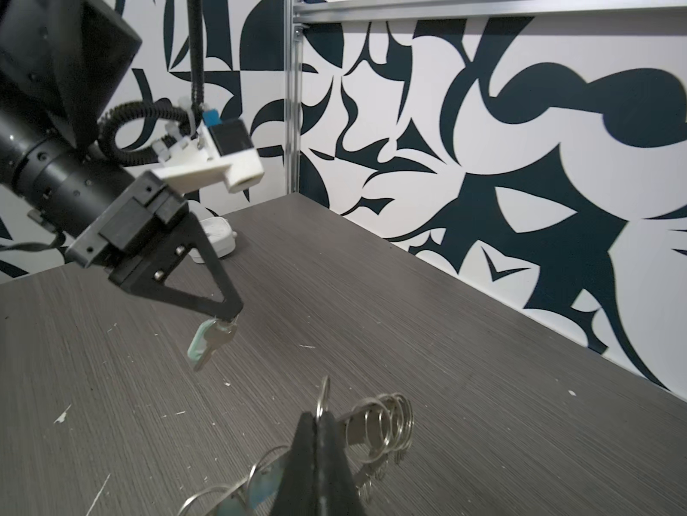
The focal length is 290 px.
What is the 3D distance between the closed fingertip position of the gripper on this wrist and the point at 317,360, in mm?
316

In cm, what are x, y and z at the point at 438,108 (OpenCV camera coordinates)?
(17.2, -26.0, 55.9)

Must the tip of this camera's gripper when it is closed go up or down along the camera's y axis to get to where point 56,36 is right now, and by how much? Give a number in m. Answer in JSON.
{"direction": "up", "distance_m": 0.161}

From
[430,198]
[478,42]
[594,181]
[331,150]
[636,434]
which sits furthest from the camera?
[331,150]

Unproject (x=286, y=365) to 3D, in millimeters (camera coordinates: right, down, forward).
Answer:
(-79, 137, 384)

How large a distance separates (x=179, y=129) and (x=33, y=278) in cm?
50.0

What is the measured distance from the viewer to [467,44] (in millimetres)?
496

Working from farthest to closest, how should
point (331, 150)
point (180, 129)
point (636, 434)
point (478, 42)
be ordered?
point (331, 150), point (478, 42), point (636, 434), point (180, 129)

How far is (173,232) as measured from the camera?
0.628 feet

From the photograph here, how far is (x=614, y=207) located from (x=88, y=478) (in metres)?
0.704

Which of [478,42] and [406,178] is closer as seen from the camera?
[478,42]

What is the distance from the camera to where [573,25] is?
41.4 cm

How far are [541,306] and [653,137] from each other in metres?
0.264

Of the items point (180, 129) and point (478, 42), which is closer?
point (180, 129)

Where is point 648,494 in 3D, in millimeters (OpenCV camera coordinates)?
(309, 226, 325)

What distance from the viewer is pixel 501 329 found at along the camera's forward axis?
0.492 metres

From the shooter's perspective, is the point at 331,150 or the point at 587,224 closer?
the point at 587,224

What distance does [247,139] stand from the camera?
22.5 centimetres

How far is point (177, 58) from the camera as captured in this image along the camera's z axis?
56.4 centimetres

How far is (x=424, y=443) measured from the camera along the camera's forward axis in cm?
33.0

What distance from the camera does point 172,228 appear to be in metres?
0.191

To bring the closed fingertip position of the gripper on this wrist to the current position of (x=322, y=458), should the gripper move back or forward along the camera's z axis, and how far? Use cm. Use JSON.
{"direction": "back", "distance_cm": 2.3}

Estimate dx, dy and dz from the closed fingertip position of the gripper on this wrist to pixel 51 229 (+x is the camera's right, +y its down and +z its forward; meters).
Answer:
(-0.184, -0.069, 0.081)

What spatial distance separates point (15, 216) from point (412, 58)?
2.556 ft

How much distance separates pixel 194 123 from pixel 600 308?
60.4 centimetres

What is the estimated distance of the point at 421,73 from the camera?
0.556 m

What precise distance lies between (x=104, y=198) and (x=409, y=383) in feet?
1.226
